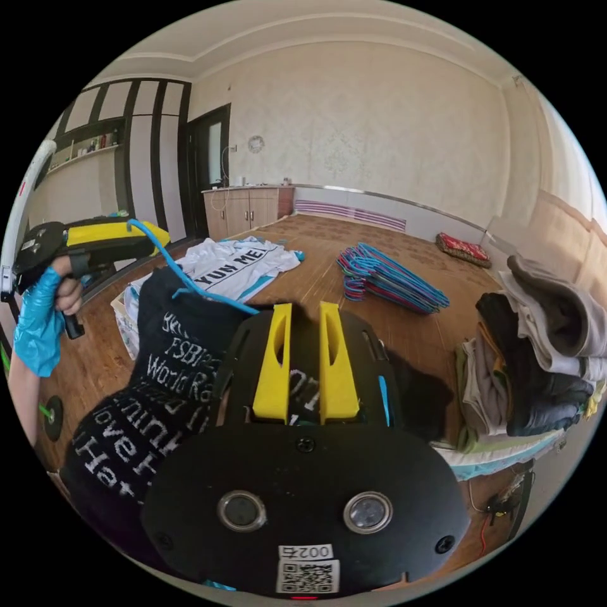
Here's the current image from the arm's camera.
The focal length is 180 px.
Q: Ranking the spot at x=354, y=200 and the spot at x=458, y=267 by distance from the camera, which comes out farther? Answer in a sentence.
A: The farther one is the spot at x=354, y=200.
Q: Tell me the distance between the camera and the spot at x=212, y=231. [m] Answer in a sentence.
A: I'd estimate 2.31 meters.
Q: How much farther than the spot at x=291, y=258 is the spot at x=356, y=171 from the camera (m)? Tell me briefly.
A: By about 0.86 meters.
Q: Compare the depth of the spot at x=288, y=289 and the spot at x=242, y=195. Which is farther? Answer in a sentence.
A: The spot at x=242, y=195 is the farther one.
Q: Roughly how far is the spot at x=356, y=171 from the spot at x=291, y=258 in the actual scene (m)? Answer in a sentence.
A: That's roughly 1.74 meters.
